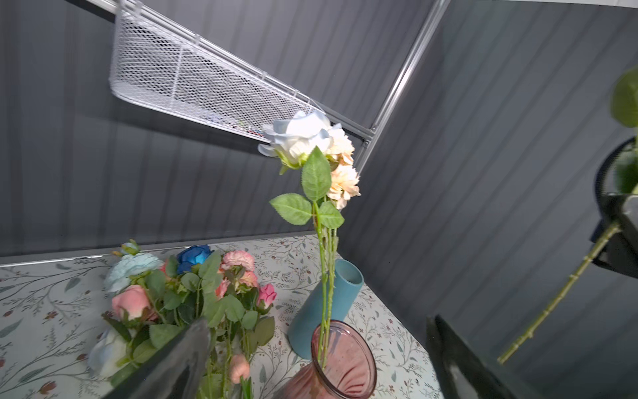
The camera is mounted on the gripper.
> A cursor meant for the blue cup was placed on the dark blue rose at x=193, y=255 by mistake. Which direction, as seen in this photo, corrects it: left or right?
right
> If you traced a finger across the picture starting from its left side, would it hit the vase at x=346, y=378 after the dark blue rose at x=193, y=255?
yes
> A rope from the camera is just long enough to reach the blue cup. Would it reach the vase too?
yes
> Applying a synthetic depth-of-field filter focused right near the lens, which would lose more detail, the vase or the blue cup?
the blue cup
